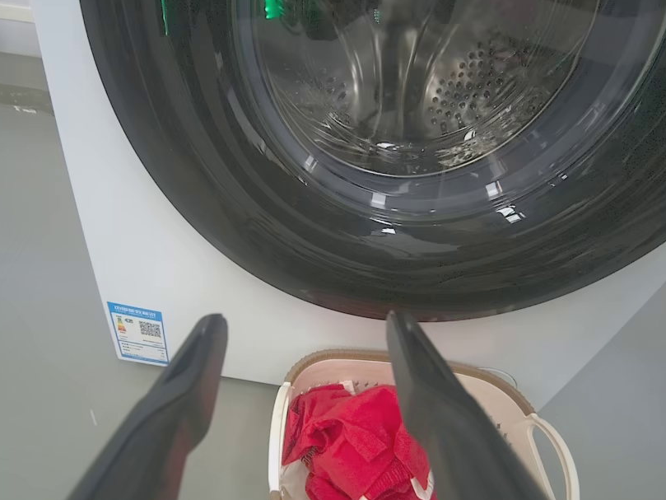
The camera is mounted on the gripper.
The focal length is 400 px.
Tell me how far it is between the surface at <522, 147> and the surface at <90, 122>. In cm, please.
About 37.6 centimeters
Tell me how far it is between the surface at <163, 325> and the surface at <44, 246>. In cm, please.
About 35.2 centimeters
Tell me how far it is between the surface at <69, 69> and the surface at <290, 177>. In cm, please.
About 19.4 centimeters
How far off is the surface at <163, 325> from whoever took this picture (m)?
About 0.474 meters
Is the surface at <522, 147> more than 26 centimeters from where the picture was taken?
Yes
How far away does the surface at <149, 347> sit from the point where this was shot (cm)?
About 49.6 centimeters
